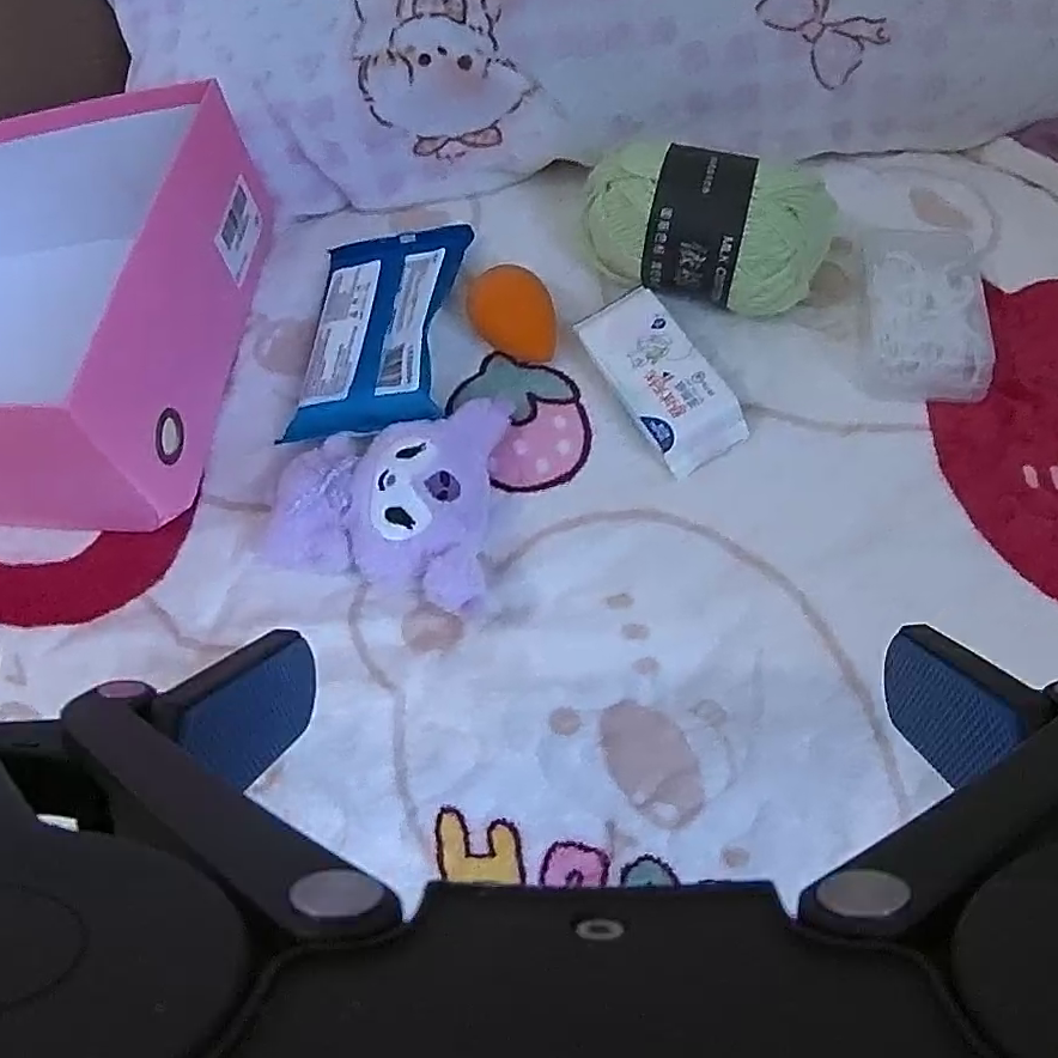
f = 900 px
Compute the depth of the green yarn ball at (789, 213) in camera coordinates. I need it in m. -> 0.394 m
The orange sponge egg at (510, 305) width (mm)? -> 42 mm
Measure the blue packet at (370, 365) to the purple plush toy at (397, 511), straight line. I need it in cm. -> 8.4 cm
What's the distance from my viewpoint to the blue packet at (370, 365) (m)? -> 0.409 m
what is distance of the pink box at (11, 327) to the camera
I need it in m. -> 0.458 m
